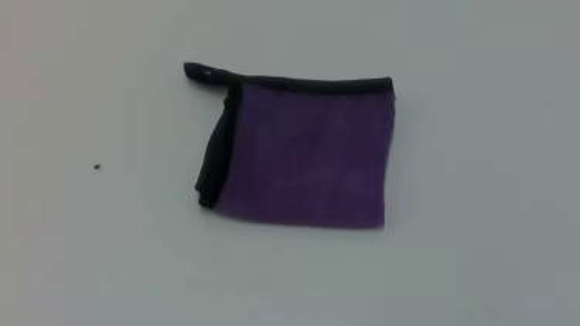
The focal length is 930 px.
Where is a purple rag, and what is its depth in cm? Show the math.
Location: (305, 157)
Edge pixels: (209, 142), (388, 155)
Span in the image = sqrt((388 - 209)^2 + (155 - 142)^2) = 179 px
Actual span ≈ 11.2 cm
Distance = focal length * actual span / span in the image = 930 * 11.2 / 179 = 58.2 cm
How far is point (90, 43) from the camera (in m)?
0.631
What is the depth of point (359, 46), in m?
0.636
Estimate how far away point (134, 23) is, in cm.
64.2
